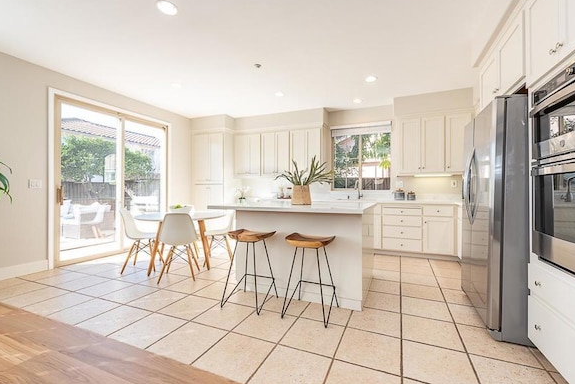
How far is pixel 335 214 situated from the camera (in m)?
2.37

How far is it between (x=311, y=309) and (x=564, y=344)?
5.41 feet

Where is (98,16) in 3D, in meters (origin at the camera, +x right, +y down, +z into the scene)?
(-1.69, -1.58, 2.41)

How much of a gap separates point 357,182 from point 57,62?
476 centimetres

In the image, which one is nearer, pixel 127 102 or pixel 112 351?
pixel 112 351

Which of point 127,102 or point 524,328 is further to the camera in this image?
point 127,102

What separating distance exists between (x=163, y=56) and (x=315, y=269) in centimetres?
296

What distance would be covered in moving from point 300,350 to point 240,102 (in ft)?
13.3

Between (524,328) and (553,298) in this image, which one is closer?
(553,298)

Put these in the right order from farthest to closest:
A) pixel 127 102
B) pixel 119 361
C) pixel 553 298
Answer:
pixel 127 102
pixel 119 361
pixel 553 298

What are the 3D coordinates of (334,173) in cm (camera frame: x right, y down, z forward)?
(96, -37, 521)

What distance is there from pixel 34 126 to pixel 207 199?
2.82m

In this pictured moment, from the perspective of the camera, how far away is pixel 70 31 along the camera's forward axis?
2.67m

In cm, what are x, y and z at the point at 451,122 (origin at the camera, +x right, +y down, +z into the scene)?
(258, -109, 396)

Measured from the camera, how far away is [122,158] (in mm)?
4452

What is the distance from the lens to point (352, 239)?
2.33 meters

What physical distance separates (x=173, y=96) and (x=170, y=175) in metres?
1.58

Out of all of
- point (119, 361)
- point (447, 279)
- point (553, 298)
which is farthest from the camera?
point (447, 279)

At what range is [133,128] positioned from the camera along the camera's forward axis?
15.4ft

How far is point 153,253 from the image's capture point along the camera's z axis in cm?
343

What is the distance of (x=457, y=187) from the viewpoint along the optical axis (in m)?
4.14

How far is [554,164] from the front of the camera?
4.64ft

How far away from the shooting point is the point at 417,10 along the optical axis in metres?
2.21
